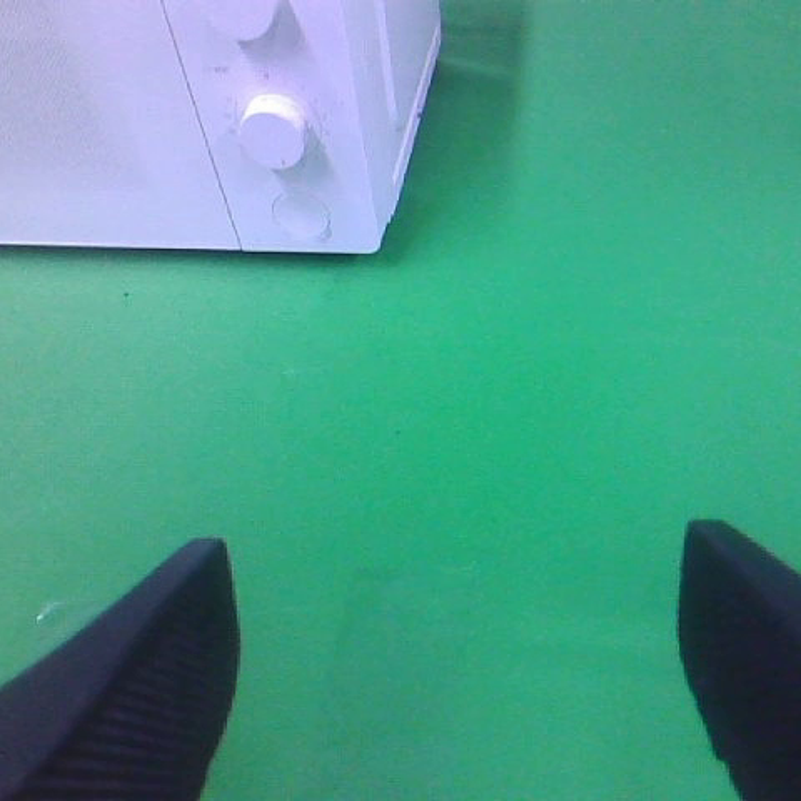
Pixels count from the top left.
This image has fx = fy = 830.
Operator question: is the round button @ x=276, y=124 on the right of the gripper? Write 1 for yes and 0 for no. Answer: 0
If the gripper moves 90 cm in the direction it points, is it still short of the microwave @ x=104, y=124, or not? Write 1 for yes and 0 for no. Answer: 0
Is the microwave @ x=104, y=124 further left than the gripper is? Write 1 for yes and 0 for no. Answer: 1
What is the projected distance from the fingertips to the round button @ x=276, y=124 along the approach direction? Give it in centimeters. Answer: About 36.4 cm along the axis.
